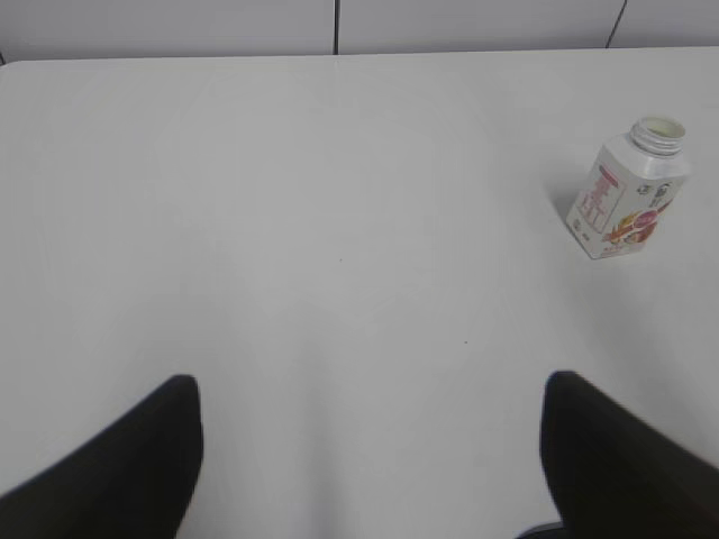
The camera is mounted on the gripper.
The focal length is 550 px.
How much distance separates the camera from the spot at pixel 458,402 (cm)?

37

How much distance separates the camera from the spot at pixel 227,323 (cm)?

41

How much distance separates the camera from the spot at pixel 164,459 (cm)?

10

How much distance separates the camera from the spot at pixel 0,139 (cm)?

54

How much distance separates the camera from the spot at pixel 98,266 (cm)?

44

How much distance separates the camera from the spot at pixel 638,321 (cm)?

42

